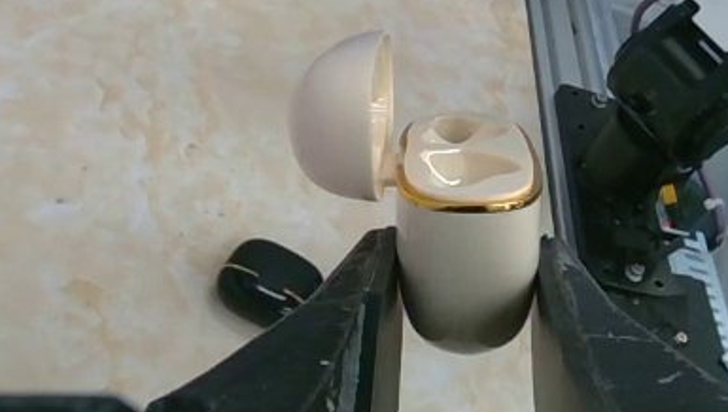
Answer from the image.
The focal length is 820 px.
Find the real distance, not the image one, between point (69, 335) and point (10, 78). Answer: My estimate is 17.2cm.
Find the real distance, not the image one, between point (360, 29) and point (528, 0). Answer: My estimate is 19.7cm.
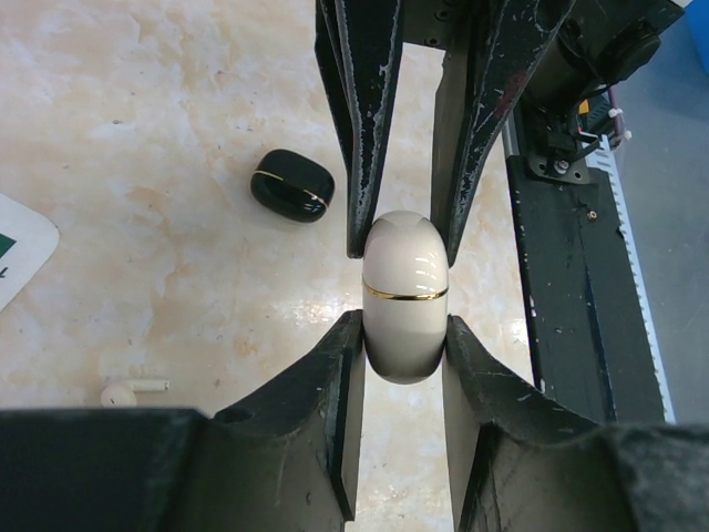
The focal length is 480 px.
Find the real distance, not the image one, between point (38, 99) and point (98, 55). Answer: My estimate is 5.1cm.
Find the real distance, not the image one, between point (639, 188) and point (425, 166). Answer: My estimate is 24.3cm.
